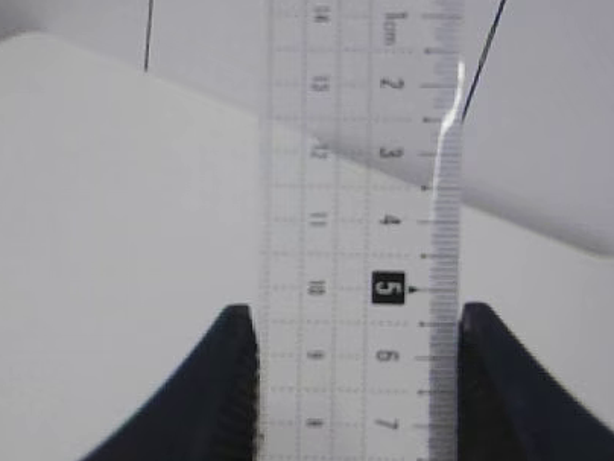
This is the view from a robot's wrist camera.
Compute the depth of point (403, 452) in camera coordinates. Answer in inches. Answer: 4.4 inches
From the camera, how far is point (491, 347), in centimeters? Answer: 10.1 centimeters
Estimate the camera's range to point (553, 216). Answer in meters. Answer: 0.817 meters
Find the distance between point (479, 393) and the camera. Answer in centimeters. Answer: 9.6 centimeters
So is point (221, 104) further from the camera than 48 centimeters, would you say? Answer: Yep
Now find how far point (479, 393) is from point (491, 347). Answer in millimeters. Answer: 7 millimeters
